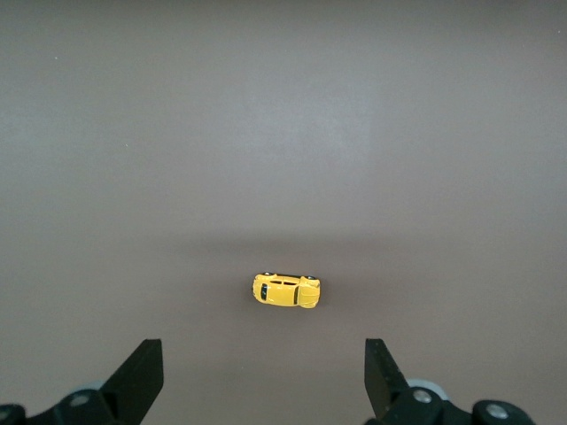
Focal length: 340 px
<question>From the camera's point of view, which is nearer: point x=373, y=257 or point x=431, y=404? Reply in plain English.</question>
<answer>Looks like point x=431, y=404.</answer>
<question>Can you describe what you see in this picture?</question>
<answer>A small yellow toy car sits on a plain grey surface, with my two black gripper fingers visible at the bottom edge.</answer>
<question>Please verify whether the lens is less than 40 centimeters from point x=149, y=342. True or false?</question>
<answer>True</answer>
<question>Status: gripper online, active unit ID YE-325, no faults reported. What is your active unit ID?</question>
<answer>YE-325</answer>
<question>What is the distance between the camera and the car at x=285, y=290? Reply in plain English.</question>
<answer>The depth is 52.1 centimeters.</answer>
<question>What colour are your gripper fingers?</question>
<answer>Black</answer>
